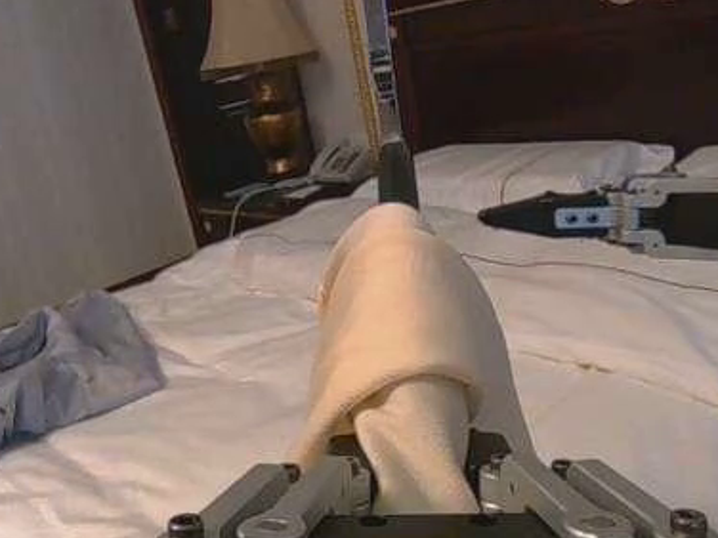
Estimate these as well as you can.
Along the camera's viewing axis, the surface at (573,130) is 6.9 feet out.
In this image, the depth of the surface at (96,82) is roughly 12.0 feet.
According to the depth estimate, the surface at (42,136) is 11.6 feet from the camera.
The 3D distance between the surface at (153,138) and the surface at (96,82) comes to 1.3 feet.
